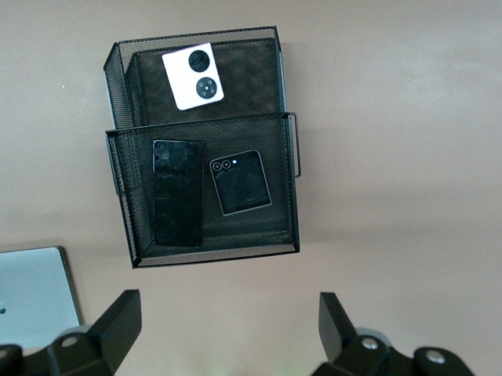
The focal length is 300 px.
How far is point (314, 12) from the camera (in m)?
0.516
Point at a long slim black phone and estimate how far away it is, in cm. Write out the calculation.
Location: (178, 160)
Opposite edges: (178, 141), (178, 245)
Size in the image = 245 − 141 = 104 px
Real size ≈ 15.3 cm
Distance from the camera = focal length × real size ÷ size in the image = 300 × 15.3 ÷ 104 = 44.1 cm
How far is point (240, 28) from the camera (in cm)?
52.2
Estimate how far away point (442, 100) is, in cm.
54.8
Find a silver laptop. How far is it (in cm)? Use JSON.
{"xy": [39, 309], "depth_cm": 61.3}
